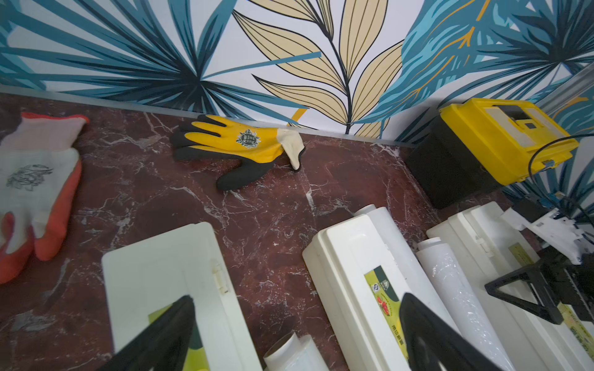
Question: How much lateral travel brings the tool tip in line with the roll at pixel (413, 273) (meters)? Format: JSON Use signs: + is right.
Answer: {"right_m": 0.172}

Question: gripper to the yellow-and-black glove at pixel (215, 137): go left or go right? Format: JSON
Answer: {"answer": "left"}

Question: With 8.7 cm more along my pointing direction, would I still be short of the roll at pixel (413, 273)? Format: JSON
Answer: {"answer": true}

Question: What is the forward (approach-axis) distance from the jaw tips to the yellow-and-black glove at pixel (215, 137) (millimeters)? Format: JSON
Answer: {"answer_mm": 288}

